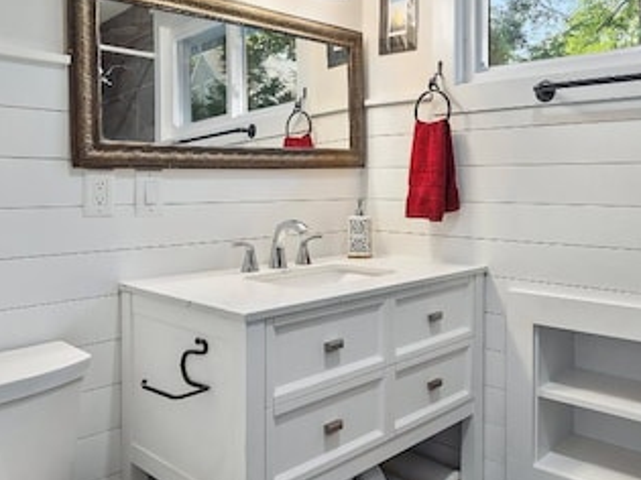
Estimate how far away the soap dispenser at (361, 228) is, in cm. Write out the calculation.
Opposite edges: (359, 198), (361, 258)
Real size ≈ 21.7 cm
Size in pixels = √((361 - 359)² + (258 - 198)²) = 60 px
Focal length ≈ 610 px
Distance = focal length × real size / size in pixels = 610 × 21.7 / 60 = 220.6 cm
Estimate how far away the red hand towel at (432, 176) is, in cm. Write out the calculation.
Opposite edges: (433, 120), (433, 222)
Real size ≈ 33.8 cm
Size in pixels = 222 - 120 = 102 px
Distance = focal length × real size / size in pixels = 610 × 33.8 / 102 = 202.1 cm
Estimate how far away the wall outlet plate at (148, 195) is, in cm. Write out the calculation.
Opposite edges: (148, 170), (148, 214)
Real size ≈ 12.7 cm
Size in pixels = 214 - 170 = 44 px
Distance = focal length × real size / size in pixels = 610 × 12.7 / 44 = 176.1 cm
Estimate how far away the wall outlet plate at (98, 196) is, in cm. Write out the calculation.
Opposite edges: (98, 170), (98, 217)
Real size ≈ 12.6 cm
Size in pixels = 217 - 170 = 47 px
Distance = focal length × real size / size in pixels = 610 × 12.6 / 47 = 163.5 cm
